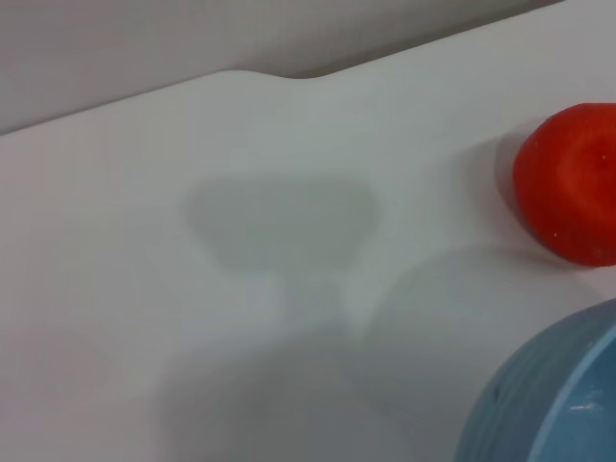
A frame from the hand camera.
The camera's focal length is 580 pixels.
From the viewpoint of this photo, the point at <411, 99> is 35.0 cm away.
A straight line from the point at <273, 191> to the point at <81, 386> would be 14.0 cm long.
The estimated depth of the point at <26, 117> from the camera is 33.4 cm.
